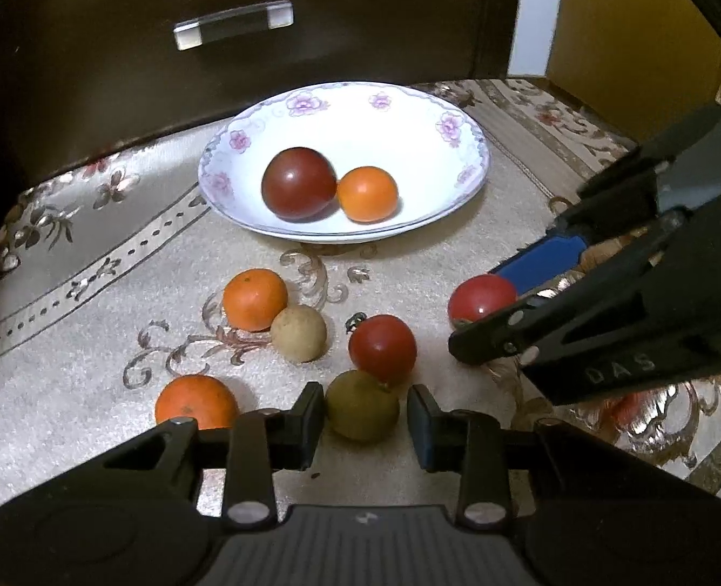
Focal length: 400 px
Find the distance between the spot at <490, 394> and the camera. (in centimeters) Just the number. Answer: 16.6
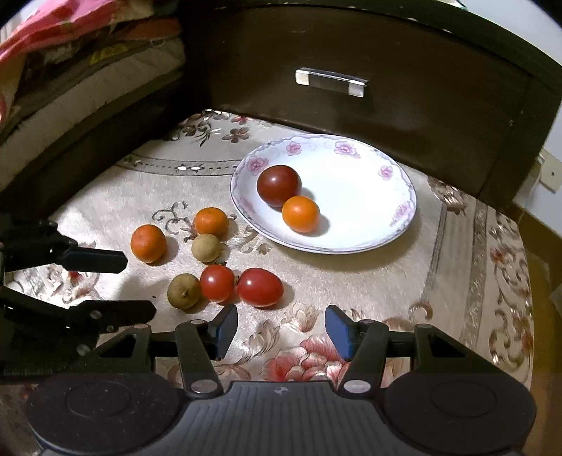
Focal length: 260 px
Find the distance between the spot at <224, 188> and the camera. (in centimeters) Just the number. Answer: 28.6
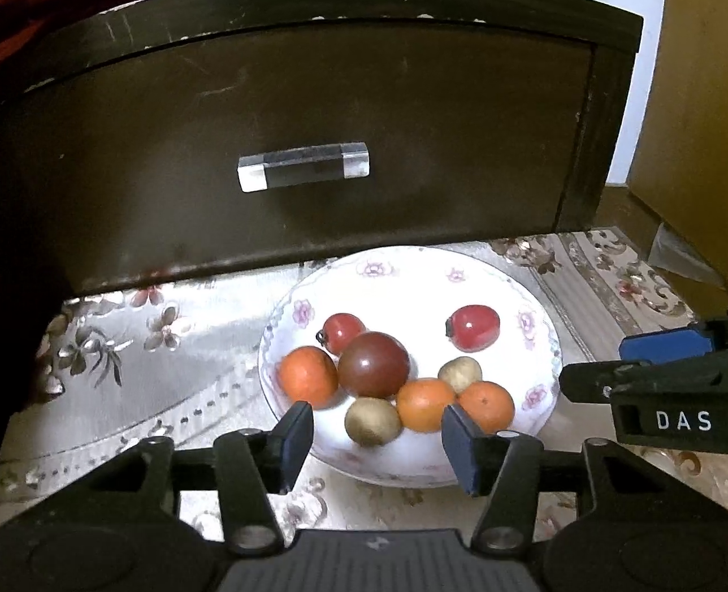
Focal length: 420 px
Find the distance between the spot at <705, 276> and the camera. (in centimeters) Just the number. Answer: 61.5
